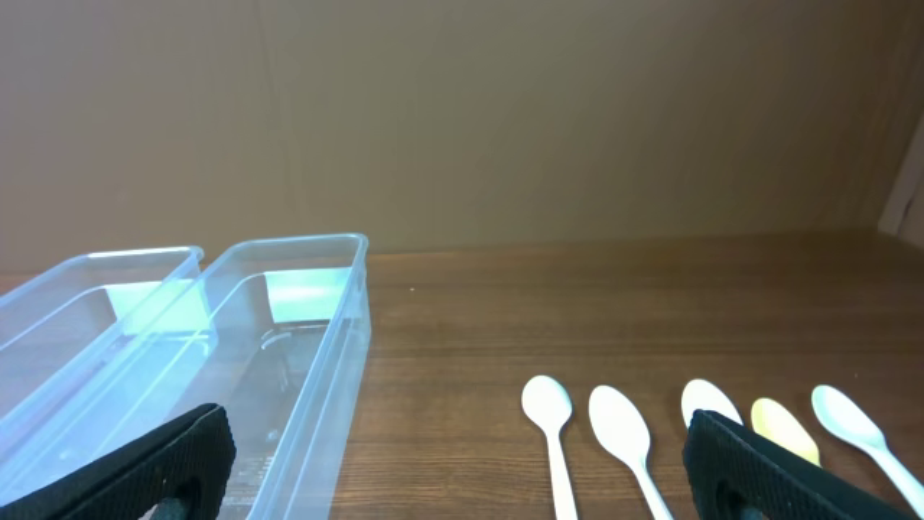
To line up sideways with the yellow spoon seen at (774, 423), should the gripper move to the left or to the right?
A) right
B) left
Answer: A)
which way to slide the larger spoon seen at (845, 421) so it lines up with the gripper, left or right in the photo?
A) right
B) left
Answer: B)
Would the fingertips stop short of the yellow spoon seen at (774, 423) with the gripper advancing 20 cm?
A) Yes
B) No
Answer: B)
